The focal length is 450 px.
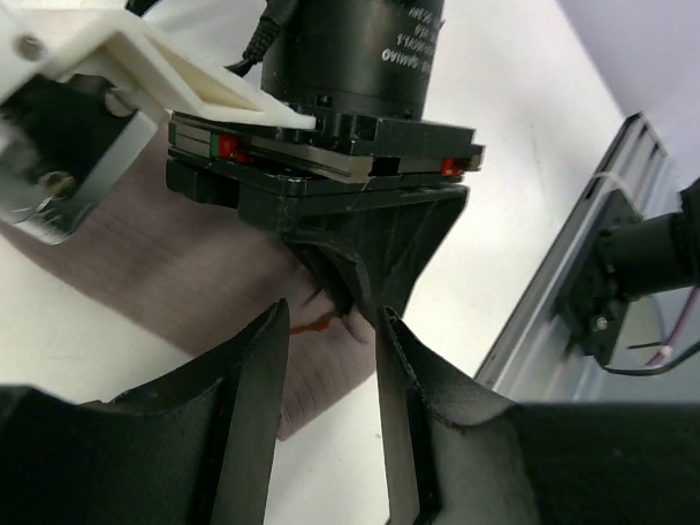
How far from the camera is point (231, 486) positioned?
8.2cm

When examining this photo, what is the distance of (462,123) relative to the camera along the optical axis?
0.347m

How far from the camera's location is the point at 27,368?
0.156 metres

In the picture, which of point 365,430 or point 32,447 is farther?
point 365,430

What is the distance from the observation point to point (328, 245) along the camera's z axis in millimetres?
135

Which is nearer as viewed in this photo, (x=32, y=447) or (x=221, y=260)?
(x=32, y=447)

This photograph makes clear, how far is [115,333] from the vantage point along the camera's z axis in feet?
0.574

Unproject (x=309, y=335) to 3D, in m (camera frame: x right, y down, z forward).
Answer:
(-0.019, 0.035, 0.214)

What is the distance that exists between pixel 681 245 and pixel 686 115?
1.043 feet

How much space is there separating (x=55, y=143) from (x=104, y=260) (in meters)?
0.106

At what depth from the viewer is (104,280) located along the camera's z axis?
0.583 feet

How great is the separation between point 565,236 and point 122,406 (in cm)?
39.9

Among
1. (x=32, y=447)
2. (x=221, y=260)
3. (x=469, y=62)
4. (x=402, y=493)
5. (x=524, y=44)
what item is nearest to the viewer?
(x=32, y=447)

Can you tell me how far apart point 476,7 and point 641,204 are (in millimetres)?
291

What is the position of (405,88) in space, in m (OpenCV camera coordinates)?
(0.017, -0.054, 0.138)

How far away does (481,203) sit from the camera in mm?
336

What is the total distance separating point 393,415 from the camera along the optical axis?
0.094 meters

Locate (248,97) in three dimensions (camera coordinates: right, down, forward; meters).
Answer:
(-0.024, -0.039, 0.105)

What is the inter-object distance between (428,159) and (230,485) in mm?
122

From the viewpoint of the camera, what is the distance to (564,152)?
43.7cm

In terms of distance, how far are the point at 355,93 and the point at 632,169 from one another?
512 mm

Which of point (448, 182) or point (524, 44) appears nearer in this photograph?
point (448, 182)

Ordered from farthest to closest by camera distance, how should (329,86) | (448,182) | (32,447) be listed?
(448,182)
(329,86)
(32,447)
